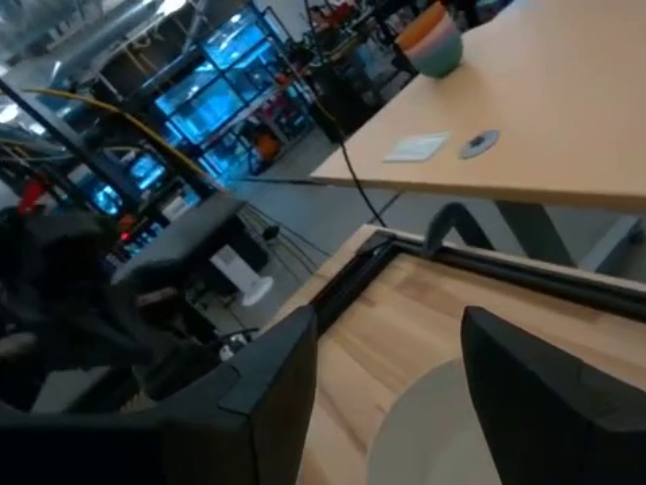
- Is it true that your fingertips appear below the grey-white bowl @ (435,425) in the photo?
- No.
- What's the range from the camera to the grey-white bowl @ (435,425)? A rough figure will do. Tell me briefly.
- Around 39 centimeters.
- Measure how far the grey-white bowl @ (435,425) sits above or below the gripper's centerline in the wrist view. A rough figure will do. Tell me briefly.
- Shift 24 centimeters down to line up.
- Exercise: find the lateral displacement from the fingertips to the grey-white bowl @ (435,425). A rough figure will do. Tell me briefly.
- For the grey-white bowl @ (435,425): 7 centimeters right.
